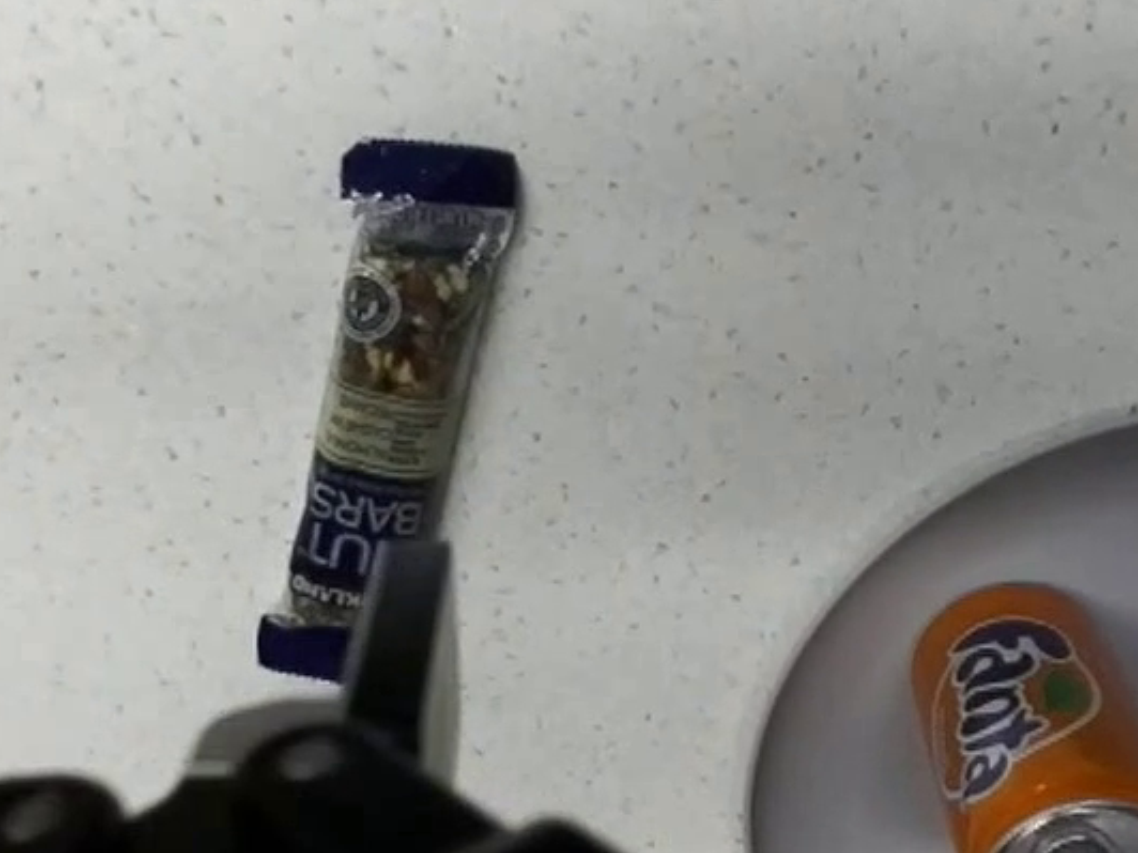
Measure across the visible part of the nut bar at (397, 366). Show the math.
Actual span ~ 13.7 cm
Endpoints: (352, 621), (438, 144)
Span in the image = sqrt((438 - 352)**2 + (621 - 144)**2) = 485 px
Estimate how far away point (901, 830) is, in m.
0.484
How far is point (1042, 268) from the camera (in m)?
0.413
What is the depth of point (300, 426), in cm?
43.6
